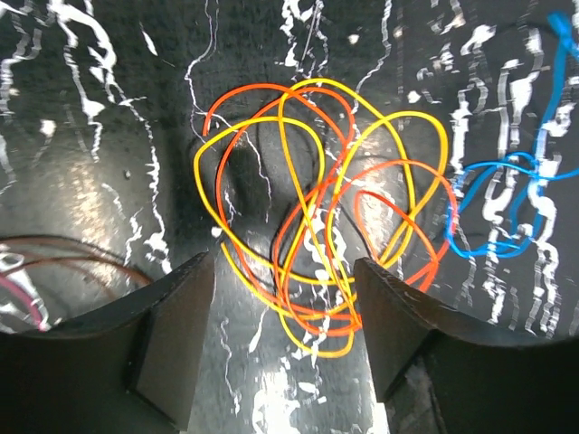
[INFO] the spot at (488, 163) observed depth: 23 cm
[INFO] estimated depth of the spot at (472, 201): 23 cm
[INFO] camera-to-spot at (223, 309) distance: 20 cm
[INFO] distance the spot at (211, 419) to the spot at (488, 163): 24 cm
